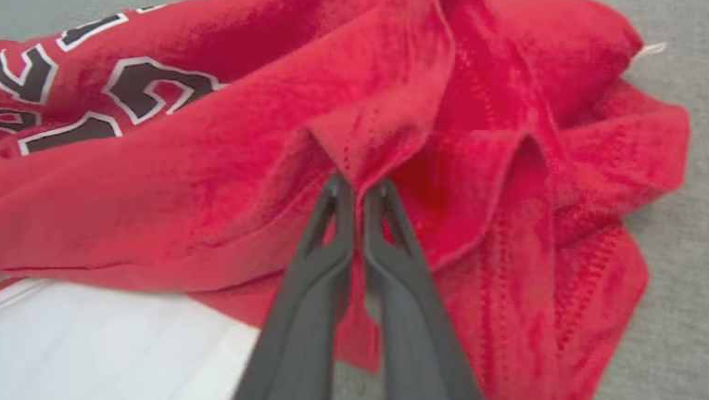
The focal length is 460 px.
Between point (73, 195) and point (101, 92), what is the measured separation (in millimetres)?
56

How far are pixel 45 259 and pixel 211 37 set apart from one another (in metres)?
0.09

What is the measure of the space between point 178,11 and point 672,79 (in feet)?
0.61

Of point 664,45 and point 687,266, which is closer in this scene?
point 687,266

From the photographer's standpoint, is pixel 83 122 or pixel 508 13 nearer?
pixel 508 13

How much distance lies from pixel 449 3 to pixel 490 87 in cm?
2.5

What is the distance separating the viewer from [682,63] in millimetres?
170

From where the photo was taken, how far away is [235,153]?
5.31 inches

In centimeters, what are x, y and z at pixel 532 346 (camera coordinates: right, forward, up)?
(4.1, 10.6, -3.3)

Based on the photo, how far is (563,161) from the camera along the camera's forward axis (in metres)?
0.12

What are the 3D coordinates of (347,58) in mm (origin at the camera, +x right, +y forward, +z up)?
(-2, 123, 39)

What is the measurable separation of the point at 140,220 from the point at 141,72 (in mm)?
62

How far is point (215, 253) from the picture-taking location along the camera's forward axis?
140 millimetres

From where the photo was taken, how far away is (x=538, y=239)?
10.9cm

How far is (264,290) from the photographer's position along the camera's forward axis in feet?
0.45

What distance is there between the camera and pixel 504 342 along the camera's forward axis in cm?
10.6

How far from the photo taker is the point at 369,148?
93 mm

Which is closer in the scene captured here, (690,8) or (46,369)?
(46,369)

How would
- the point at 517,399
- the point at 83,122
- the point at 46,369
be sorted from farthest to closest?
the point at 83,122 → the point at 46,369 → the point at 517,399

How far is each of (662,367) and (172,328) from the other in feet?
0.46

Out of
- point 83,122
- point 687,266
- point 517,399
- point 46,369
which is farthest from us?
point 83,122

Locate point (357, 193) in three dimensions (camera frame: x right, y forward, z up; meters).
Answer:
(0.001, 0.094, 0.001)

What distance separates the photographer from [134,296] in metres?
0.16
